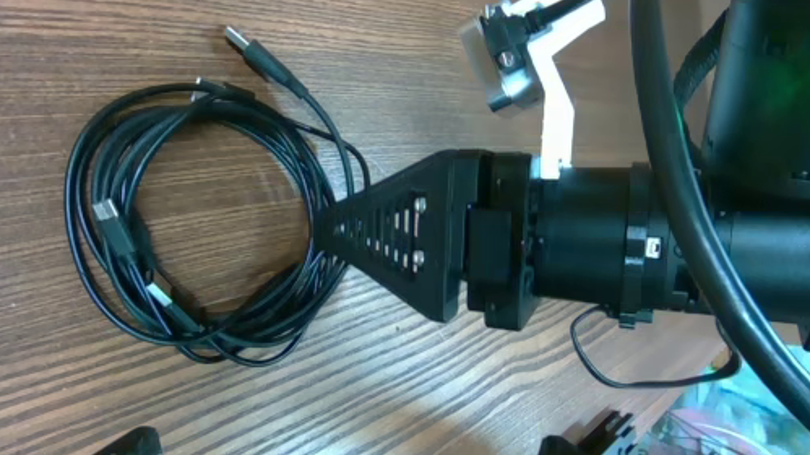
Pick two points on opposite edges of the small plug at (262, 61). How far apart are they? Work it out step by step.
Physical size ≈ 4.9 cm
Edge pixels: (225, 29), (302, 96)
Size in the image = √((302 − 225)² + (96 − 29)²) = 102 px
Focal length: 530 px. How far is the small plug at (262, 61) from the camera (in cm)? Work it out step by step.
Distance = focal length × physical size / size in the image = 530 × 4.9 / 102 = 25.5 cm
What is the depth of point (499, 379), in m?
0.408
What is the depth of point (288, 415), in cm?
28.4
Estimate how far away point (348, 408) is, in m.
0.311
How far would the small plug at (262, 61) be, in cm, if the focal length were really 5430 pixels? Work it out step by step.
Distance = focal length × physical size / size in the image = 5430 × 4.9 / 102 = 260.9 cm
